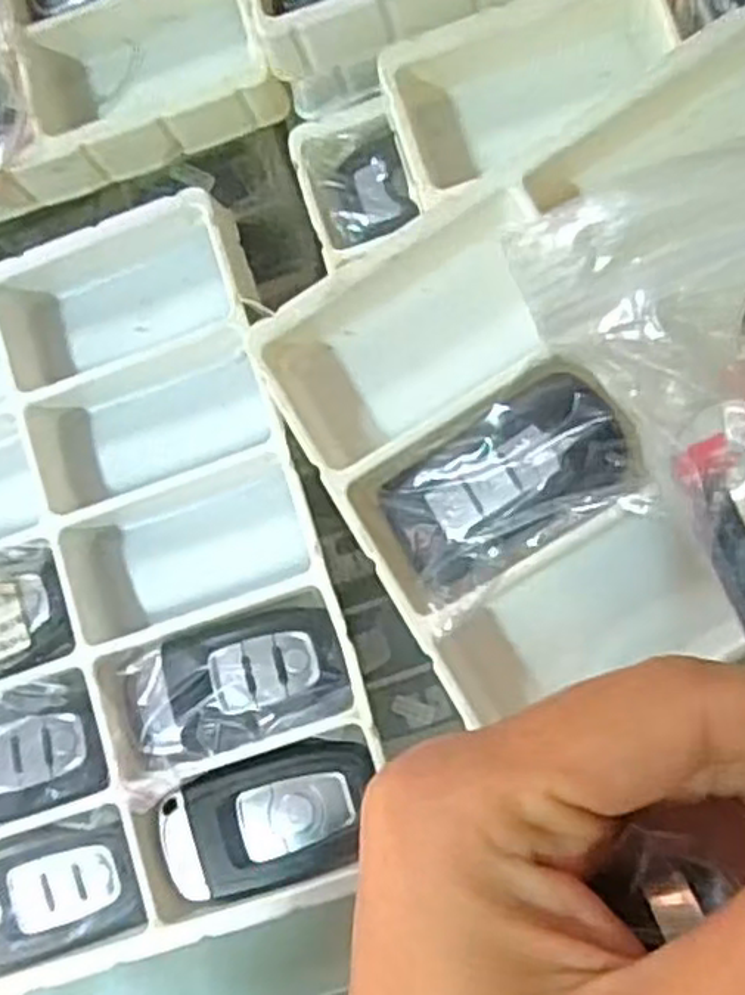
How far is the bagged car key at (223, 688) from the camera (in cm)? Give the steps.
Edges: (130, 719), (342, 649)
Physical size ~ 7.6 cm
Size in pixels = sqrt((342 - 130)**2 + (719 - 649)**2) = 223 px
Focal length ~ 920 px
Depth = focal length * physical size / size in pixels = 920 * 7.6 / 223 = 31.4 cm
